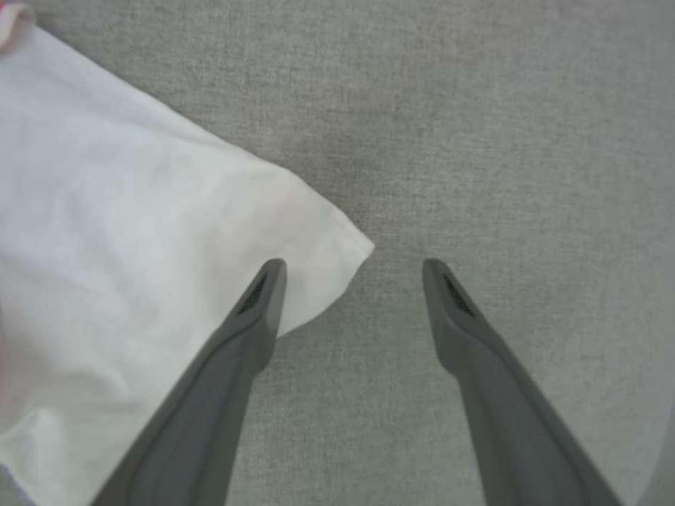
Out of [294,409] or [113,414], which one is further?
[294,409]

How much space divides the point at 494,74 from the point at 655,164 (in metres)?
0.102

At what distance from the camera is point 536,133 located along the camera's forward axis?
0.140 metres

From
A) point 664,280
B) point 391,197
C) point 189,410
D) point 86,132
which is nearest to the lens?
point 189,410

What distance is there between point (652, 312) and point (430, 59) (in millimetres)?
171

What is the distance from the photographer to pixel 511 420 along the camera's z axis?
6.1 centimetres

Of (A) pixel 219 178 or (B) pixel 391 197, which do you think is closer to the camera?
(A) pixel 219 178

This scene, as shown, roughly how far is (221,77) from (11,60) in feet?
0.200

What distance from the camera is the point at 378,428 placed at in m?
0.140

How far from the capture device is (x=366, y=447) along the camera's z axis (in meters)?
0.140

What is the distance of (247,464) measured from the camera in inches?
5.18

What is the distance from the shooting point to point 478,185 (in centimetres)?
13.6

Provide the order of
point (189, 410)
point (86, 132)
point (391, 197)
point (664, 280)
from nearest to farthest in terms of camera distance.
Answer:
1. point (189, 410)
2. point (86, 132)
3. point (391, 197)
4. point (664, 280)

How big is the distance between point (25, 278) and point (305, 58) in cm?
11.3

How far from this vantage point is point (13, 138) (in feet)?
0.320

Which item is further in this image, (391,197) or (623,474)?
(623,474)

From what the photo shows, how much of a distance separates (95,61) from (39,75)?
0.054 ft

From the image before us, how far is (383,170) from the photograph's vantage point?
0.127 metres

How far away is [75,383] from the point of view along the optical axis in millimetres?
108

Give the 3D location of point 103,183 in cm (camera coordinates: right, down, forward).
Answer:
(-7.0, -2.1, 10.3)

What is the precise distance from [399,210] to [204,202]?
0.069m

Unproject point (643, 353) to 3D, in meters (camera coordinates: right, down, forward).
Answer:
(0.160, 0.053, 0.168)

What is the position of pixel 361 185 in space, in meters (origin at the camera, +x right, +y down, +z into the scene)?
(0.009, -0.025, 0.126)
